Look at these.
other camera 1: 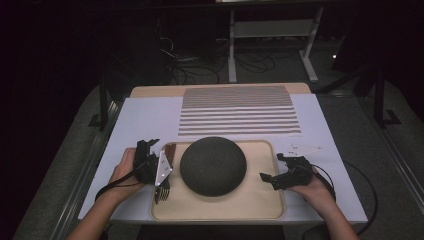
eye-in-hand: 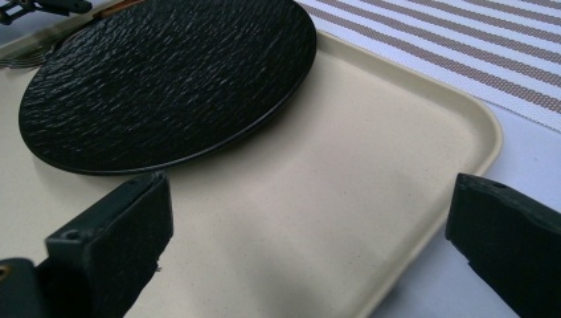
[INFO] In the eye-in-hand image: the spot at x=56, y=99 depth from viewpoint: 20.1 cm
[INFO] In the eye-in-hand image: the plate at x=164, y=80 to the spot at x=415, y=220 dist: 18.7 cm
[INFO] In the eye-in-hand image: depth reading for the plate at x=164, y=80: 20.9 cm
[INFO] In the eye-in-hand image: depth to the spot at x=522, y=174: 14.5 cm
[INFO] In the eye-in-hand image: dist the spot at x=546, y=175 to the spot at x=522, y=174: 1.1 cm
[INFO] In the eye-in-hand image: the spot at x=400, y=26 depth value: 23.3 cm
